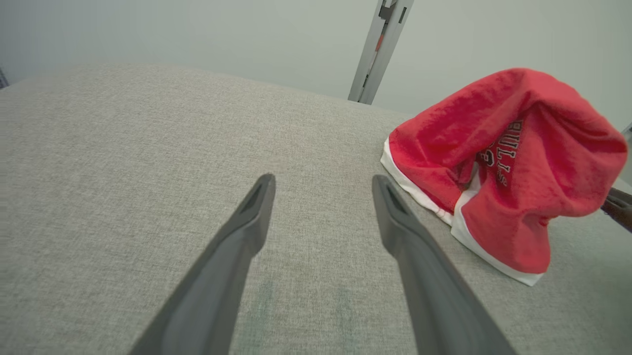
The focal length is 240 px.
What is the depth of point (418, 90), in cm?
69.9
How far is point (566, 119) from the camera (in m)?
0.155
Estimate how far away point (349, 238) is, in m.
0.185
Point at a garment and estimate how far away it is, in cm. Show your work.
Pixel: (503, 162)
Endpoints: (444, 99), (573, 217)
Span in the image = √((573 - 444)² + (217 - 99)²) = 175 px
Physical span ≈ 12.7 cm
Distance from the camera = focal length × physical span / span in the image = 240 × 12.7 / 175 = 17.4 cm
